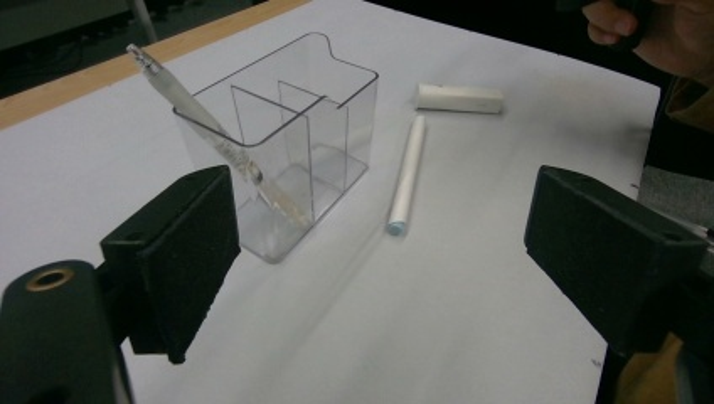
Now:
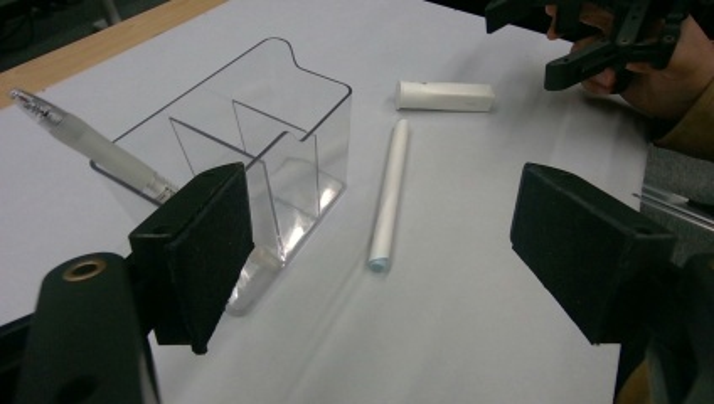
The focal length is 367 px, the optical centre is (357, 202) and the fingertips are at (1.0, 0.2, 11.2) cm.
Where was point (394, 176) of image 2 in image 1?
[412, 159]
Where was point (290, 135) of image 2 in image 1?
[327, 101]
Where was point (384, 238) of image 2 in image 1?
[402, 206]
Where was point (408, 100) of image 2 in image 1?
[425, 100]
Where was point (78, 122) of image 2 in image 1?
[169, 76]
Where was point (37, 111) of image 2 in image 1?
[143, 63]
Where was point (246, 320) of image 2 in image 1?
[279, 268]
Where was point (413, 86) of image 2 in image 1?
[430, 88]
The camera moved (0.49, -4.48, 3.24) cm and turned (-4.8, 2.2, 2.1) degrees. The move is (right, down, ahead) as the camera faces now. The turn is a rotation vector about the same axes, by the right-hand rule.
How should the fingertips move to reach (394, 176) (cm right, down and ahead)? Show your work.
In image 1: (412, 159)
Lens distortion: small
Corrected for the turn = (412, 159) rotated by (4.8, -2.2, -2.1) degrees = (396, 126)
Disparity in y = 126 - 176 = -50 px
Pixels from centre = 126 - 202 = -76 px
Depth = (focal length * move down - pixels from centre * move ahead) / disparity = (367 * (-4.48) - (-76) * 3.24) / (-50) = (-1644.16 - (-246.24)) / (-50) = -1397.92 / (-50) = 28.0 cm
Right of the camera = (x - centre x) * depth / focal length = (394 - 357) * 28.0 / 367 = 2.8 cm
Down from the camera = (y - centre y) * depth / focal length = (176 - 202) * 28.0 / 367 = -2.0 cm
From the fingertips = (right, down, depth) - fingertips = (2.8, -2.0, 28.0) - (1.0, 0.2, 11.2) = (1.8, -2.2, 16.8) cm
Would closing now pinch that exact spot? no
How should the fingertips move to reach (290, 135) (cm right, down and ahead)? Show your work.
In image 1: (327, 101)
Lens distortion: small
Corrected for the turn = (327, 101) rotated by (4.8, -2.2, -2.1) degrees = (307, 68)
Disparity in y = 68 - 135 = -67 px
Pixels from centre = 68 - 202 = -134 px
Depth = (focal length * move down - pixels from centre * move ahead) / disparity = (367 * (-4.48) - (-134) * 3.24) / (-67) = (-1644.16 - (-434.16)) / (-67) = -1210 / (-67) = 18.1 cm
Right of the camera = (x - centre x) * depth / focal length = (290 - 357) * 18.1 / 367 = -3.3 cm
Down from the camera = (y - centre y) * depth / focal length = (135 - 202) * 18.1 / 367 = -3.3 cm
From the fingertips = (right, down, depth) - fingertips = (-3.3, -3.3, 18.1) - (1.0, 0.2, 11.2) = (-4.3, -3.5, 6.9) cm
Would closing now pinch that exact spot? no
